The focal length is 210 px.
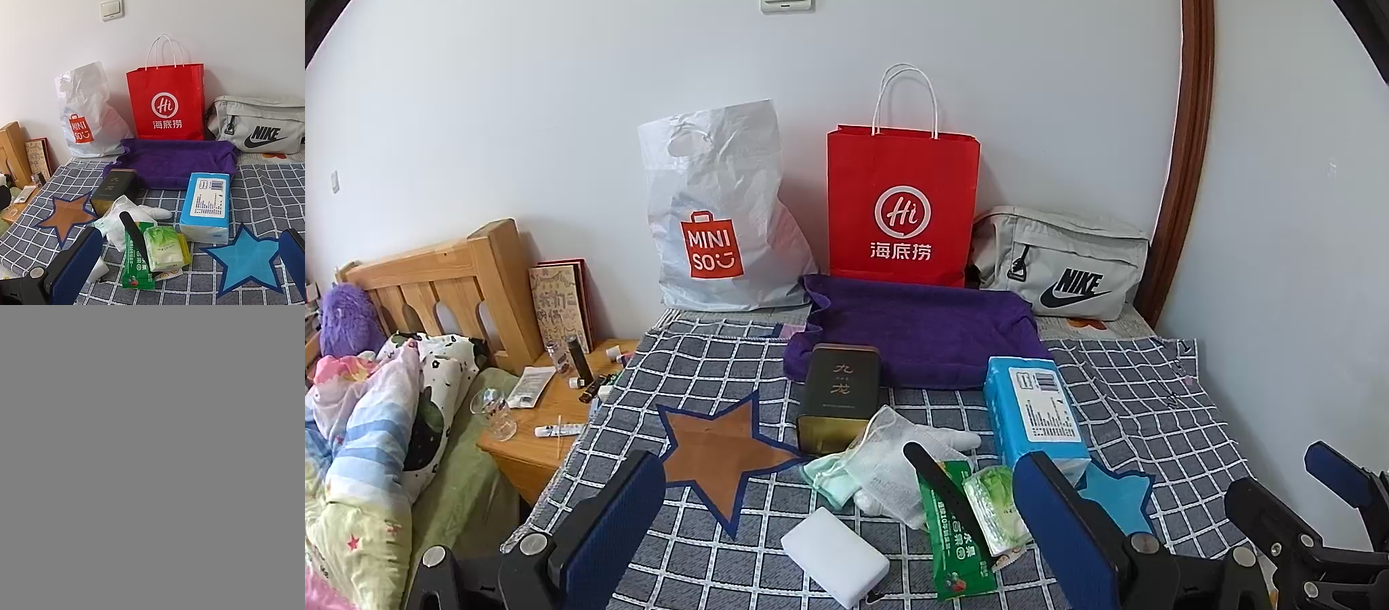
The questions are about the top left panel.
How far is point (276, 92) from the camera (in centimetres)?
63.9

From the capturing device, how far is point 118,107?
2.694ft

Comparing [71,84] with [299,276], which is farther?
[71,84]

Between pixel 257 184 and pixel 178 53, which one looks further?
pixel 178 53

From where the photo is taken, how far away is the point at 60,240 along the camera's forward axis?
0.42 metres

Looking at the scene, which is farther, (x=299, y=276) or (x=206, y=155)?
(x=206, y=155)

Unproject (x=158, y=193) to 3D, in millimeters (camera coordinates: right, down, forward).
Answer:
(15, 104, 519)

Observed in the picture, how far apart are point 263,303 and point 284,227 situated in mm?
176

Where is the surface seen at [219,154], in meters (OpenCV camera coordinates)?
(0.204, 0.005, 0.613)

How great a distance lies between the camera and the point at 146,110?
674 mm

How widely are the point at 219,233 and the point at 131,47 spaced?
0.67 metres

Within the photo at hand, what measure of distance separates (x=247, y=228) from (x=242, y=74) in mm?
530

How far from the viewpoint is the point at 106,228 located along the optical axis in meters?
0.40

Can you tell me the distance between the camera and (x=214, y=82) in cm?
68.8

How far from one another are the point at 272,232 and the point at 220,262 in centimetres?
12.1

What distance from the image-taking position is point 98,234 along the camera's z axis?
105 millimetres

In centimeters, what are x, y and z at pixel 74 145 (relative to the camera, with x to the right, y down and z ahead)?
(-28.8, -2.8, 73.1)

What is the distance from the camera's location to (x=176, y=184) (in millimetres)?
507

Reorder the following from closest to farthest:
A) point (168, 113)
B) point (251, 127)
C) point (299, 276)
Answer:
point (299, 276) < point (251, 127) < point (168, 113)

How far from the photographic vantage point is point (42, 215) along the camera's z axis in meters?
0.50

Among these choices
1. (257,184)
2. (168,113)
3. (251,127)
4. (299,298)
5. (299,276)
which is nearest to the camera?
(299,276)

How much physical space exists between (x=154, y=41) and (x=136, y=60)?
0.308 ft

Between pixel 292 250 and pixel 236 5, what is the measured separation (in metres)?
0.74
